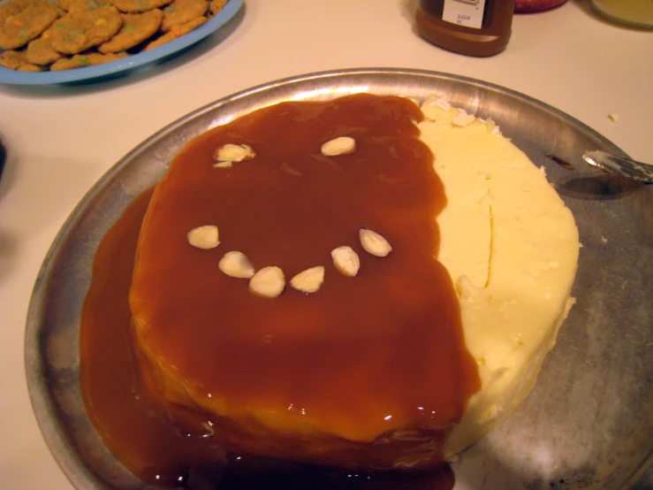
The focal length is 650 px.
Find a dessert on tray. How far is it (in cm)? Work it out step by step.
Location: (348, 281)
Edge pixels: (132, 320), (578, 242)
Size in pixels = √((578 - 132)² + (320 - 242)²) = 453 px
True size ≈ 23.0 cm
Depth = focal length × true size / size in pixels = 650 × 23.0 / 453 = 33.0 cm
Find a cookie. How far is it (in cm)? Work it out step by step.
Location: (85, 60)
Edge pixels: (49, 67), (126, 54)
Size in pixels = √((126 - 49)² + (67 - 54)²) = 78 px
True size ≈ 6.3 cm
Depth = focal length × true size / size in pixels = 650 × 6.3 / 78 = 52.5 cm
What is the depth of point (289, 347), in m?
0.302
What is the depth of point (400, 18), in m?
0.595
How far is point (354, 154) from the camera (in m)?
0.383
